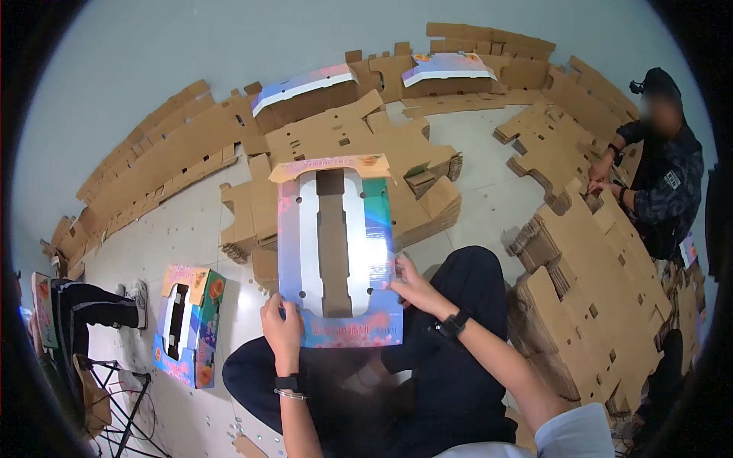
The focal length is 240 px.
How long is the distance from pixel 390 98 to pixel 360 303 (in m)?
1.04

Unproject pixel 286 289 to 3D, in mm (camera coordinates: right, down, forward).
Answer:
(-167, 136, 447)

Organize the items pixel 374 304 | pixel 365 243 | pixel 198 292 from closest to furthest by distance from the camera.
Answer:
pixel 374 304, pixel 365 243, pixel 198 292

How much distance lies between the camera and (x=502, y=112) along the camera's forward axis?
1027mm

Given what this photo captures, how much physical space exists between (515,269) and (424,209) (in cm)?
35.7

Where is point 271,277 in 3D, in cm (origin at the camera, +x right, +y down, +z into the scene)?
(-24.8, 14.0, 55.8)

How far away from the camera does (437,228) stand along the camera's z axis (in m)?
0.67

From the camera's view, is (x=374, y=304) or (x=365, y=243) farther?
(x=365, y=243)

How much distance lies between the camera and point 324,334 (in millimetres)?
420

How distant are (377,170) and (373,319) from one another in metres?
0.29

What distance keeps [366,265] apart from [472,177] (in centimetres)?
56.6

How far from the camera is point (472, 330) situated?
33.0cm

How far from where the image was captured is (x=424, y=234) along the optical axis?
664 mm

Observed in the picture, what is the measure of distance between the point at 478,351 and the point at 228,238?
2.350ft

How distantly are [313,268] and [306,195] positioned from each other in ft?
0.51

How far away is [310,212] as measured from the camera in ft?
1.57

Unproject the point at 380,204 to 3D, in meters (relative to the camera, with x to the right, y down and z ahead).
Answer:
(0.027, -0.042, 0.495)

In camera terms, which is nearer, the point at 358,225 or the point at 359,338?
the point at 359,338

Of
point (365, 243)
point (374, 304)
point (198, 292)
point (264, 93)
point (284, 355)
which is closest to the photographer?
point (284, 355)

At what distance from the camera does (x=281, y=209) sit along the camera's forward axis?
48.6 centimetres

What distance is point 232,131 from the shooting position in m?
0.99

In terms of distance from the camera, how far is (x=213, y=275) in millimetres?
612

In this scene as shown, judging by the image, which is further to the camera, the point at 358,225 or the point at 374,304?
the point at 358,225
